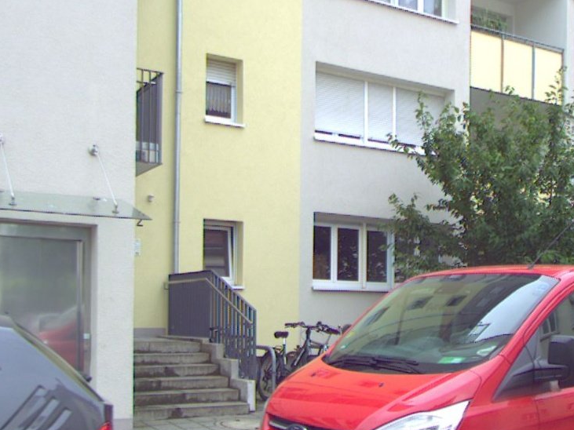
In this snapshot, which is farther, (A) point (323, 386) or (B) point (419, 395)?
(A) point (323, 386)

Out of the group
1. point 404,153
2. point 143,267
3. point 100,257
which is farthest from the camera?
point 404,153

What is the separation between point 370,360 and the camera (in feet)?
14.9

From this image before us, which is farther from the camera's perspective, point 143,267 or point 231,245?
point 231,245

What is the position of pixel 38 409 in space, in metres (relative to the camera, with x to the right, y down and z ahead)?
(-1.02, 0.76, 3.10)

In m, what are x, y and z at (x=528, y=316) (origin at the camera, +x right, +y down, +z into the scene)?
(1.43, 0.58, 4.54)

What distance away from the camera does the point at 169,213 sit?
43.0ft

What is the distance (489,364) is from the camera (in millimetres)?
4313

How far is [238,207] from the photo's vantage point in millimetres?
13985

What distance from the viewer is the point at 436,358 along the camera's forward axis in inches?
168

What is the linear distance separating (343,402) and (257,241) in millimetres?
9859

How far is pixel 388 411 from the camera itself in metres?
4.18

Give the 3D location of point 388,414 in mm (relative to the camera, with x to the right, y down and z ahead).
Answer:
(564, 1060, 4186)

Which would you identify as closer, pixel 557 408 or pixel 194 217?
pixel 557 408

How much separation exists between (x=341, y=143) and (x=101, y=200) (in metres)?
7.36

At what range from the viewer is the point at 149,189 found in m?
13.2

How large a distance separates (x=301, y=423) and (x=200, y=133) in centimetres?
976

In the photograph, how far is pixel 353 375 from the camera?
458 centimetres

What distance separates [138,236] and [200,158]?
5.82 ft

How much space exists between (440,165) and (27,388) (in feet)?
36.6

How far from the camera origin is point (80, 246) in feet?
28.8

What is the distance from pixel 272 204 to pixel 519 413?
10.3 metres

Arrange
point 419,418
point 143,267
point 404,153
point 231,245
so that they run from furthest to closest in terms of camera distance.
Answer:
point 404,153, point 231,245, point 143,267, point 419,418
